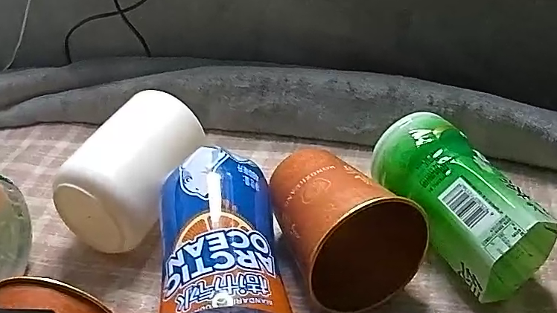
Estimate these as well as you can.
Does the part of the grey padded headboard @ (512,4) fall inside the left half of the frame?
no
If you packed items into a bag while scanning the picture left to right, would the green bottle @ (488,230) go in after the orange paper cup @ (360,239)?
yes
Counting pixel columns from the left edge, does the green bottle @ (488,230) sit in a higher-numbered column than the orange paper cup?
yes
